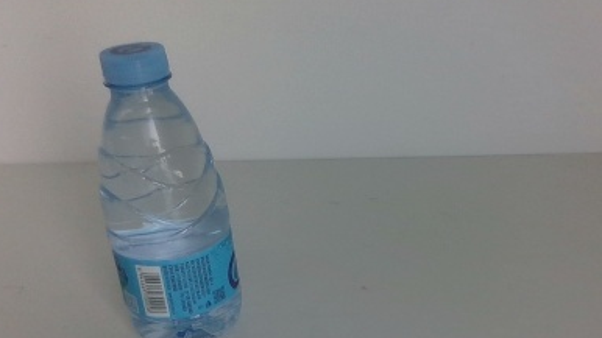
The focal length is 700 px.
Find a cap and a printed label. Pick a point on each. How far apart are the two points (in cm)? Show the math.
Cap: at (136, 61), depth ≈ 33.5 cm
Printed label: at (177, 288), depth ≈ 38.5 cm
Gap across the image ≈ 11.2 cm
Depth gap = 38.5 - 33.5 = 5.0 cm
Total distance = √(gap across the image² + depth gap²) = √(11.2² + 5.0²) = 12.3 cm
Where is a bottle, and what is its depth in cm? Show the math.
Pixel: (162, 201)
Edge pixels: (103, 205), (220, 182)
Span in the image = √((220 - 103)² + (205 - 182)²) = 119 px
True span ≈ 6.2 cm
Distance = focal length · true span / span in the image = 700 · 6.2 / 119 = 36.5 cm
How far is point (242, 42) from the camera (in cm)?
58.4
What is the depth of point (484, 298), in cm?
44.0
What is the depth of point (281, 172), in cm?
63.3
